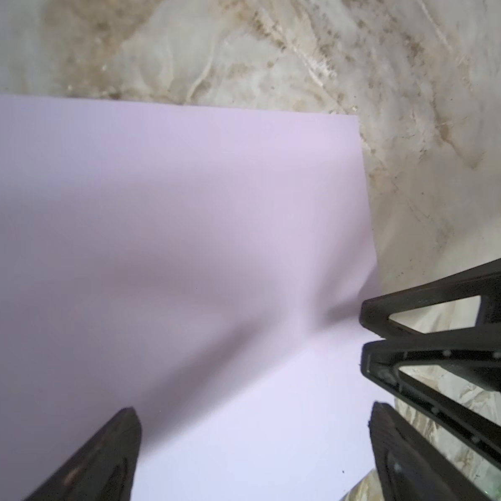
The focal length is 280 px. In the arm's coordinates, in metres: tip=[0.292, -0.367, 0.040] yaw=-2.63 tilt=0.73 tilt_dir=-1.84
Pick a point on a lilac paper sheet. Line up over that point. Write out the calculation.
Lilac paper sheet: at (107, 256)
Where the gripper would land: (217, 396)
Offset right in the image ≈ -0.041 m
Offset up in the image ≈ 0.054 m
Image right, in the arm's axes = (cos(yaw), sin(yaw)) = (cos(-2.63), sin(-2.63)) = (-0.872, -0.490)
Image up, in the arm's axes = (-sin(yaw), cos(yaw)) = (0.490, -0.872)
Move = offset right · image right + offset up · image up = -0.041 · (-0.872, -0.490) + 0.054 · (0.490, -0.872) = (0.062, -0.027) m
New position = tip + move = (0.292, -0.367) + (0.062, -0.027) = (0.354, -0.394) m
Distance to move = √(0.062² + (-0.027)²) = 0.068 m
Lined up before moving (within 0.02 m)? 0.068 ≥ 0.02, so no
